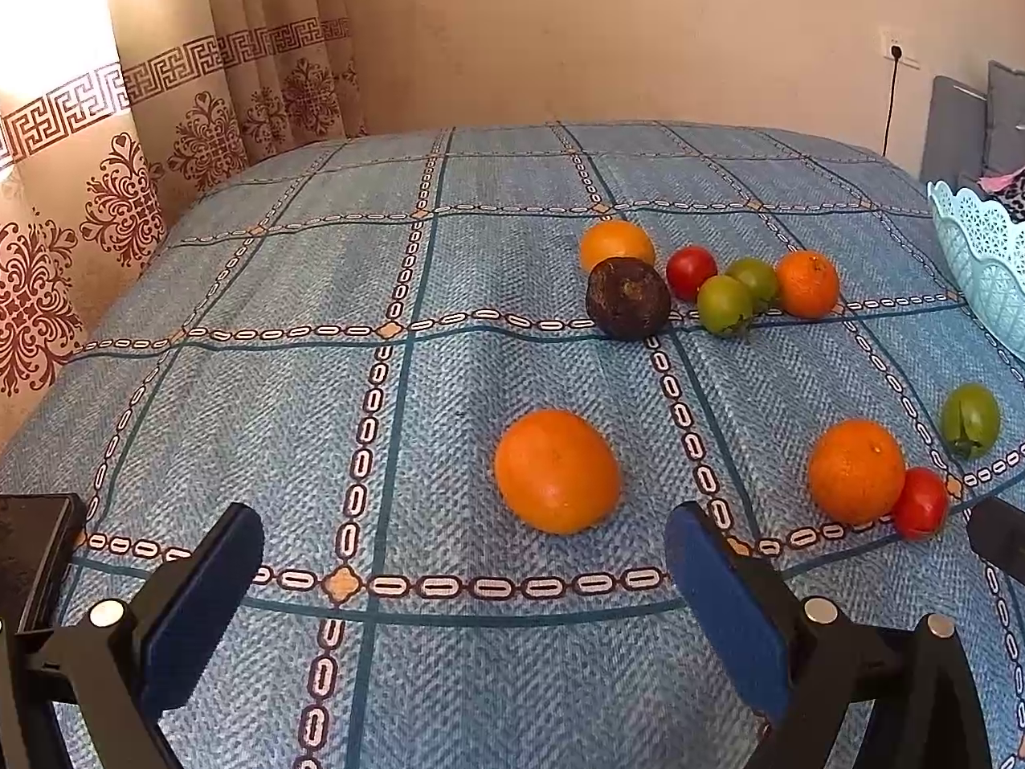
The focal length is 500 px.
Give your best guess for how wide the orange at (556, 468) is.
For the orange at (556, 468), the width is 37 mm.
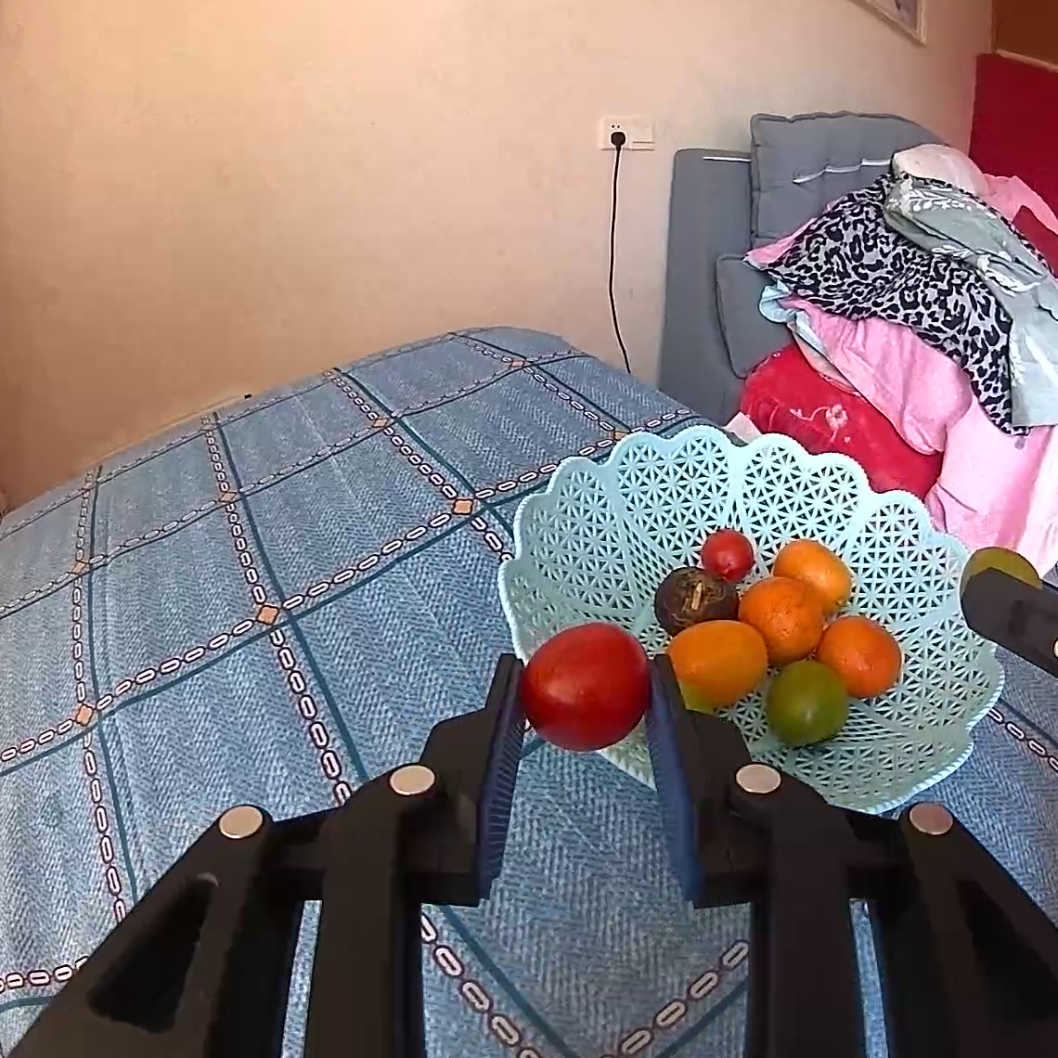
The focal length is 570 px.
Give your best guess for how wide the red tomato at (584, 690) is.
For the red tomato at (584, 690), the width is 26 mm.
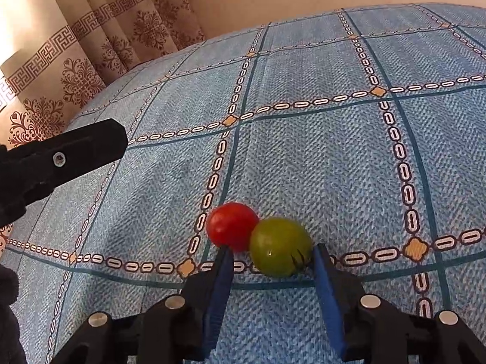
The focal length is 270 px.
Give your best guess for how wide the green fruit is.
For the green fruit, the width is 29 mm.
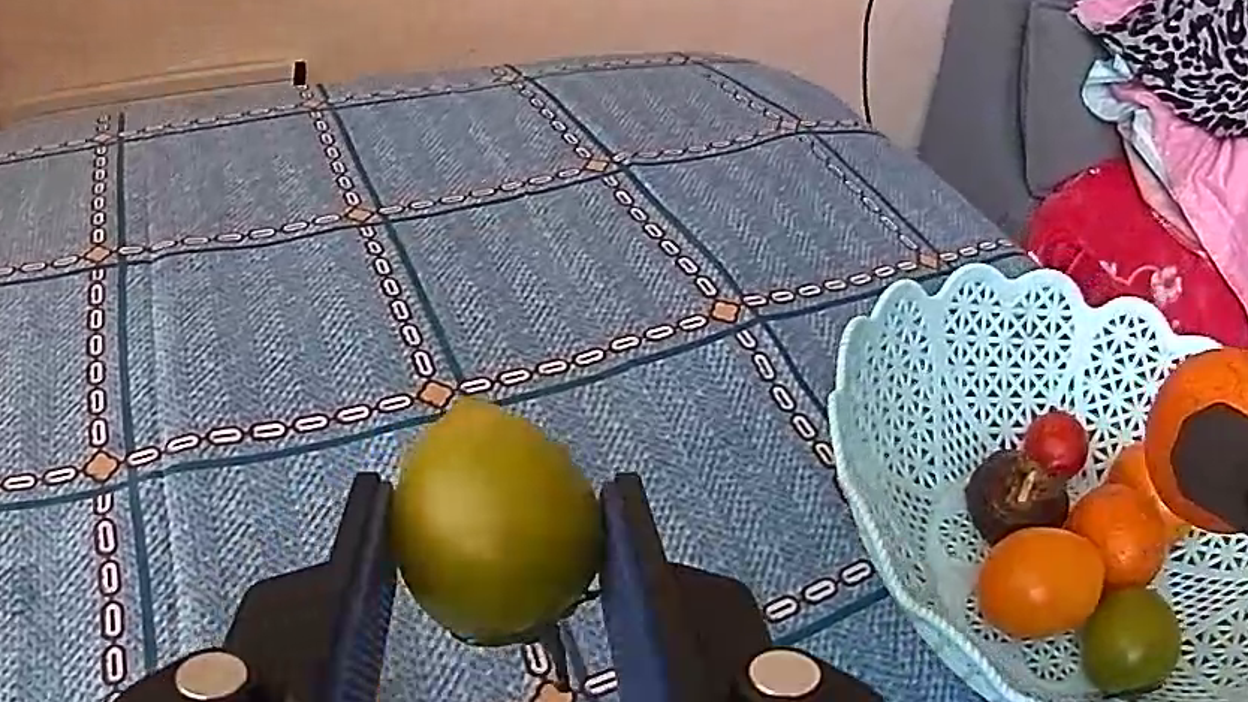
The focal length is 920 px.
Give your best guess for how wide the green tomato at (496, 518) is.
For the green tomato at (496, 518), the width is 29 mm.
